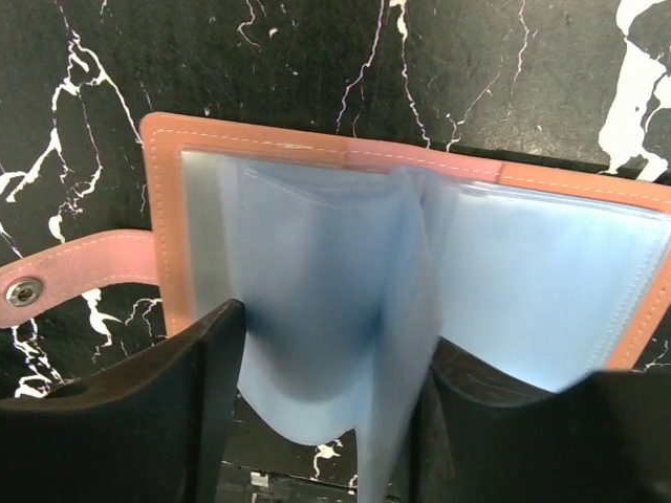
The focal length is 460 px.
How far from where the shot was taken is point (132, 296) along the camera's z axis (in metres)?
0.168

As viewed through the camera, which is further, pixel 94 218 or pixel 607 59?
pixel 94 218

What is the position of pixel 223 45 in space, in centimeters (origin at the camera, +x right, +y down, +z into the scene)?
(-3.0, -5.5, 12.1)

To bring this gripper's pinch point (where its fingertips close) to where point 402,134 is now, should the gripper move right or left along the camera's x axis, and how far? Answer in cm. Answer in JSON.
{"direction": "right", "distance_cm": 2.7}

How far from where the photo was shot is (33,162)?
0.479 feet

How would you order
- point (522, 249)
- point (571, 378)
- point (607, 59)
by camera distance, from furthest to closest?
point (571, 378), point (522, 249), point (607, 59)

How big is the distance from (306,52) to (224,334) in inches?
2.99

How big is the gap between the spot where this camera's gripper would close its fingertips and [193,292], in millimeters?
43

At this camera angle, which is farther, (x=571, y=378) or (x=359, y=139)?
(x=571, y=378)

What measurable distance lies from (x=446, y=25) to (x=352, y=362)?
3.76 inches

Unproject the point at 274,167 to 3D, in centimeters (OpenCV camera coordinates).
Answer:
(-1.7, -2.4, 12.9)

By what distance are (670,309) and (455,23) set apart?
111mm

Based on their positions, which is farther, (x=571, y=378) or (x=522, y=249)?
(x=571, y=378)

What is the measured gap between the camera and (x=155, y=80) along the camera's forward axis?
127 mm

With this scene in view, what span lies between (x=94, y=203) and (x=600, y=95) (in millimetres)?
153

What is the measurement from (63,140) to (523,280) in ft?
0.486

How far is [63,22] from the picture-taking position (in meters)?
0.123

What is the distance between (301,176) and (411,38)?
4.5cm

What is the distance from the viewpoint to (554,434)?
0.040 m

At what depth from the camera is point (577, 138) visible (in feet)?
0.396

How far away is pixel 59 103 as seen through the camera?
13.5 cm

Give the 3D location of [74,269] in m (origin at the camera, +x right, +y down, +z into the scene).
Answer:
(-0.085, 0.006, 0.147)

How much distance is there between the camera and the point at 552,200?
4.96 inches

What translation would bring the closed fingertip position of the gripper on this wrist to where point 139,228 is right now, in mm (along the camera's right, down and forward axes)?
(-58, -27, 4)

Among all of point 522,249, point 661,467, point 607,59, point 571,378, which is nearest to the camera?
point 661,467

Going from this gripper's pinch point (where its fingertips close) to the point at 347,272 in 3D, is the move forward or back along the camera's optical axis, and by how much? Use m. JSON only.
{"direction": "back", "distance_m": 0.026}

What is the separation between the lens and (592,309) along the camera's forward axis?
140mm
